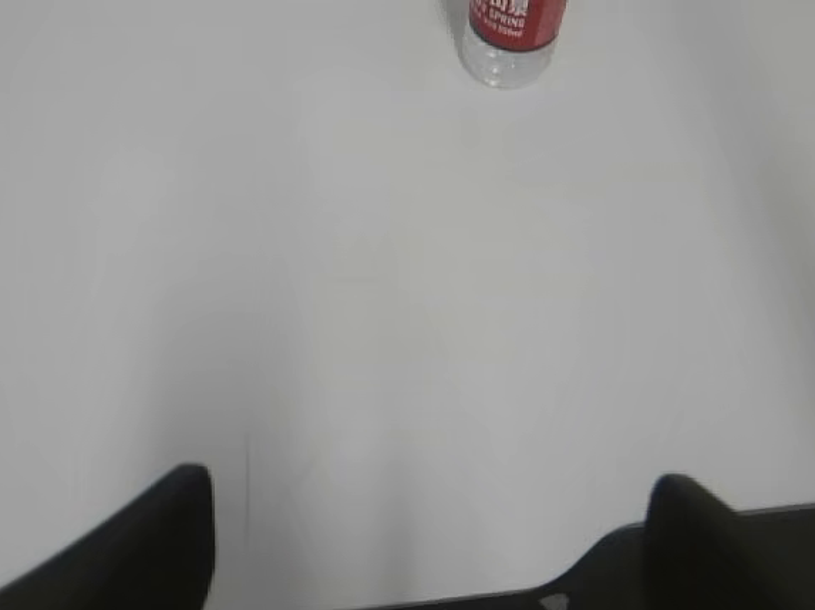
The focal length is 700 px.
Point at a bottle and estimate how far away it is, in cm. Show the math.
Position in the image: (511, 34)
Edge pixels: (462, 44), (554, 44)
Size in the image = 554 - 462 = 92 px
Physical size ≈ 6.2 cm
Depth = focal length * physical size / size in the image = 700 * 6.2 / 92 = 47.2 cm
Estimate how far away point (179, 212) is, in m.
0.412
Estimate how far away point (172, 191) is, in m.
0.419
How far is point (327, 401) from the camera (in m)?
0.360
